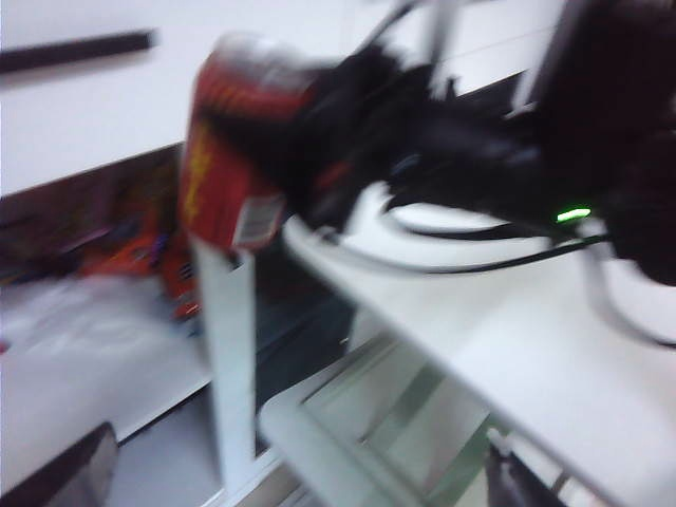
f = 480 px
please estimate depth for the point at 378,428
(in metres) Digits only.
0.747
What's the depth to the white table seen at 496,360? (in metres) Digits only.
0.433
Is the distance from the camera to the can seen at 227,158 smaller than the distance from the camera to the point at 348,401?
Yes
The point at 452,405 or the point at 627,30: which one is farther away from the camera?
point at 452,405
